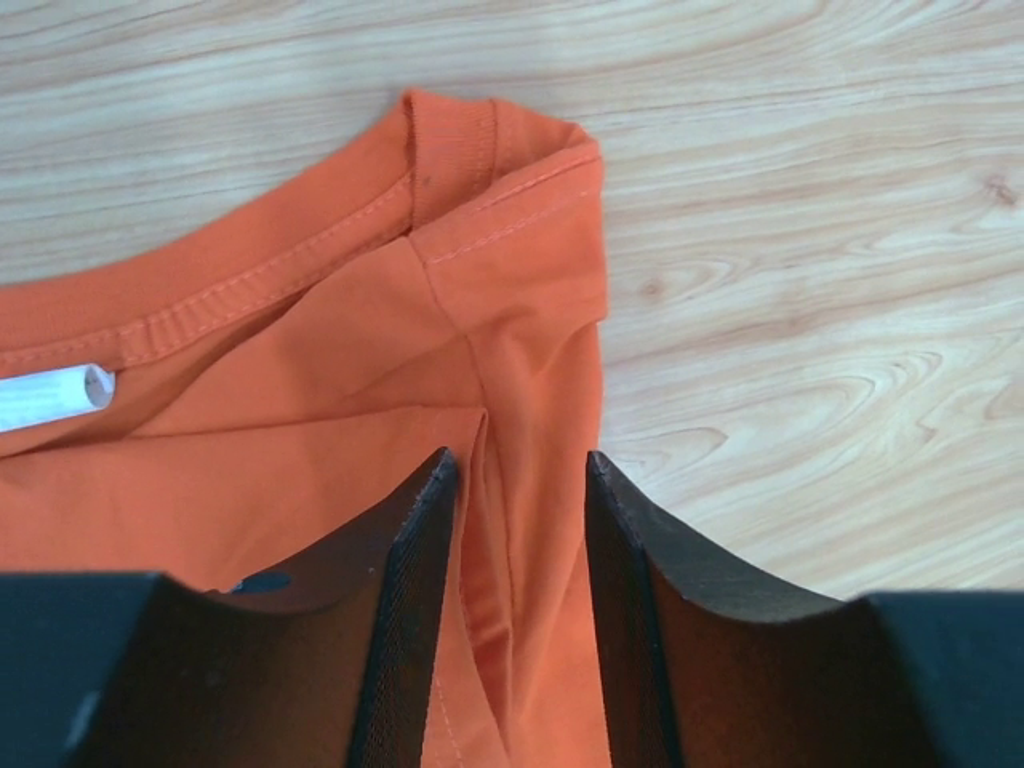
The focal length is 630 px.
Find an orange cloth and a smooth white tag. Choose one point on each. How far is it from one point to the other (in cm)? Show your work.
Orange cloth: pixel (400, 304), depth ≈ 15.5 cm
Smooth white tag: pixel (48, 396), depth ≈ 13.7 cm
Offset in the image plane ≈ 7.8 cm
Depth offset = 15.5 − 13.7 = 1.8 cm
Total distance = √(offset in the image plane² + depth offset²) = √(7.8² + 1.8²) = 8.0 cm
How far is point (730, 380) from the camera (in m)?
0.204
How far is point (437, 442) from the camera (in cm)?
16.3
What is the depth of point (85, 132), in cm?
15.2
